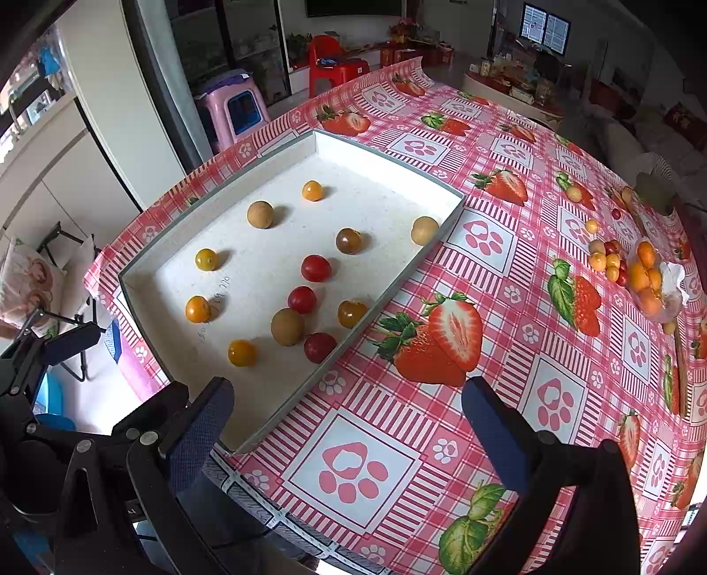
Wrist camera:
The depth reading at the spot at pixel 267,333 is 20.4 centimeters.
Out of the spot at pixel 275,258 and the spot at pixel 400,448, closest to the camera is the spot at pixel 400,448.
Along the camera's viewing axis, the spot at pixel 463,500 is 14.3 centimeters out.
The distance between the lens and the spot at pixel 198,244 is 25.1 centimeters.
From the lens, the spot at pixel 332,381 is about 19.0 centimeters away.
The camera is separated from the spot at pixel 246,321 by 20.9 centimeters.
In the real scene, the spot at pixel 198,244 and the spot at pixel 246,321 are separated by 11.5 centimeters, point to point.
